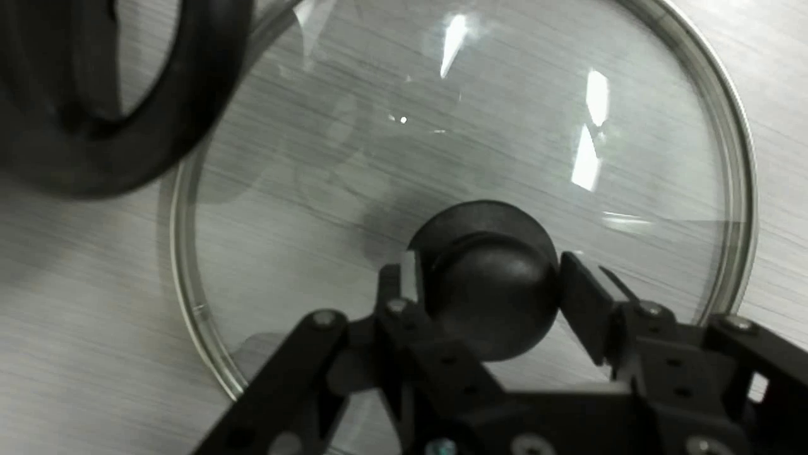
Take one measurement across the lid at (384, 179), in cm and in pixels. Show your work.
True size ≈ 24.2 cm
Edges: (173, 213), (744, 123)
Apparent size = √((744 − 173)² + (213 − 123)²) = 578 px
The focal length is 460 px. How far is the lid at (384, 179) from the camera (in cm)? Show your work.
Depth = focal length × true size ÷ apparent size = 460 × 24.2 ÷ 578 = 19.3 cm
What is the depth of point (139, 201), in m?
0.196
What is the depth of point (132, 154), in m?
0.091
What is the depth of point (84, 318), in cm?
20.8
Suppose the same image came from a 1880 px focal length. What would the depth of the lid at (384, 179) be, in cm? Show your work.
Depth = focal length × true size ÷ apparent size = 1880 × 24.2 ÷ 578 = 78.7 cm
